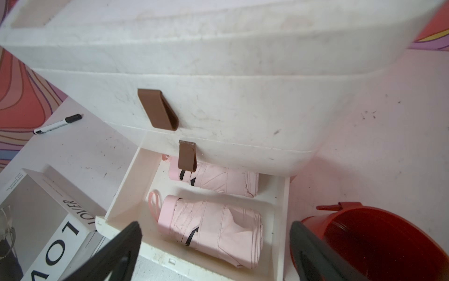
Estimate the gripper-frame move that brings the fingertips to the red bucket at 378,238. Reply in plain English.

Relative to the jaws and in their own frame, the red bucket at 378,238 is 17.6 cm to the right, 7.8 cm down and 4.8 cm forward.

